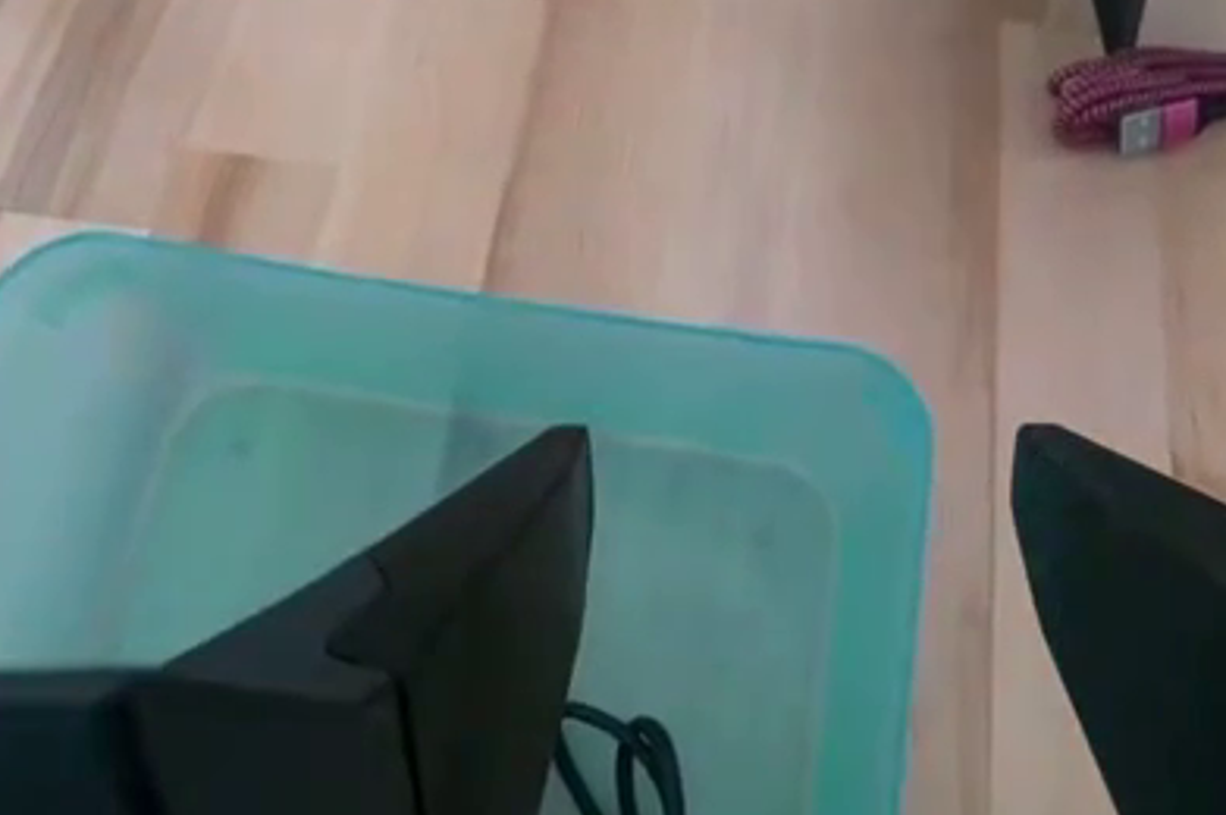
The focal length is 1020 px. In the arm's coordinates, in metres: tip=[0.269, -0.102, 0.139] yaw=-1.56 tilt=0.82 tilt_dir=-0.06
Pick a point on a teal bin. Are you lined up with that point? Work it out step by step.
Teal bin: at (384, 402)
Where the gripper would land, going straight down: (721, 664)
Offset right in the image ≈ -0.086 m
Offset up in the image ≈ 0.063 m
Image right, in the arm's axes = (cos(yaw), sin(yaw)) = (cos(-1.56), sin(-1.56)) = (0.011, -1.000)
Image up, in the arm's axes = (-sin(yaw), cos(yaw)) = (1.000, 0.011)
Move = offset right × image right + offset up × image up = -0.086 × (0.011, -1.000) + 0.063 × (1.000, 0.011) = (0.062, 0.087) m
New position = tip + move = (0.269, -0.102) + (0.062, 0.087) = (0.331, -0.015) m
Distance to move = √(0.062² + 0.087²) = 0.107 m
Lined up (within 0.02 m)? 0.107 ≥ 0.02, so no
